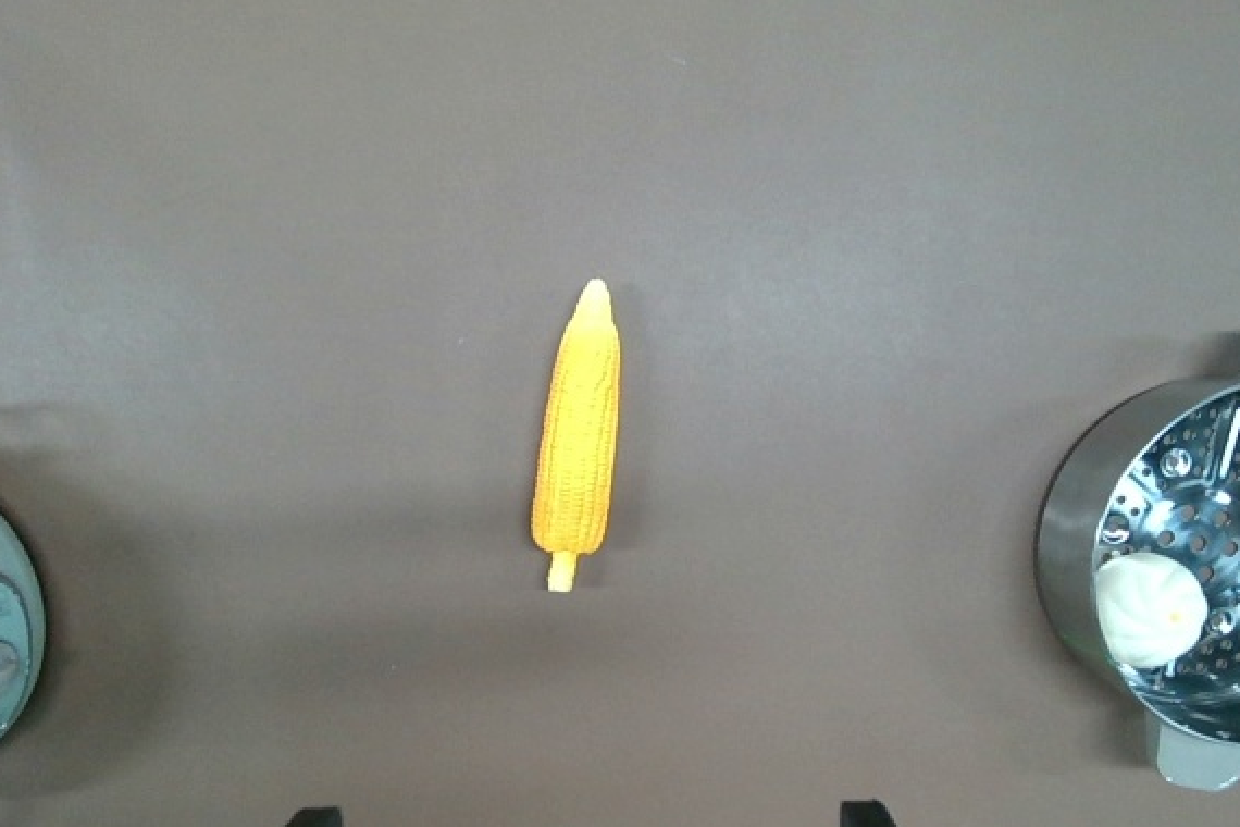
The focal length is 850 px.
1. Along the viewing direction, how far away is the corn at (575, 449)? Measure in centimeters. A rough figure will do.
roughly 55 cm
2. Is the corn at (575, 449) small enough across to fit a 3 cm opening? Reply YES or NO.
NO
